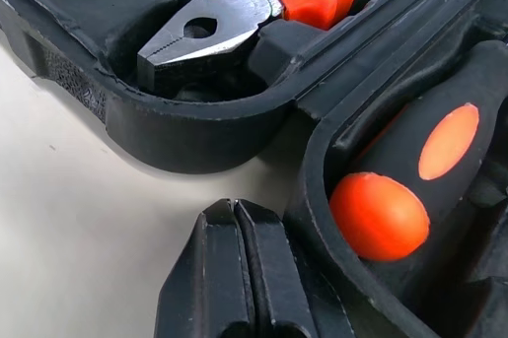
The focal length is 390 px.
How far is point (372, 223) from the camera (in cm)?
7.3
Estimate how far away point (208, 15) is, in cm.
9.6
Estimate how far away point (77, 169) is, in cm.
10.1
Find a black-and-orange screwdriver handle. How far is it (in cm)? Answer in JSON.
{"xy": [420, 167], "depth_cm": 7.7}
